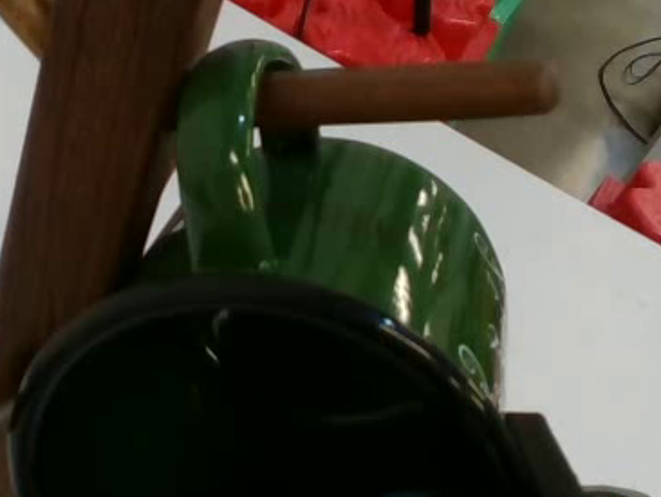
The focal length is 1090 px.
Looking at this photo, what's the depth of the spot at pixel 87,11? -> 17.6 centimeters.
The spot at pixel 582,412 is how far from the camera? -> 60.7 centimeters.
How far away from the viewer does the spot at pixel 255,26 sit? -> 78.8 centimeters.
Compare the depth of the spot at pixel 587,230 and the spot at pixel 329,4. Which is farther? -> The spot at pixel 329,4.
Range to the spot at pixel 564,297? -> 68.0 centimeters.
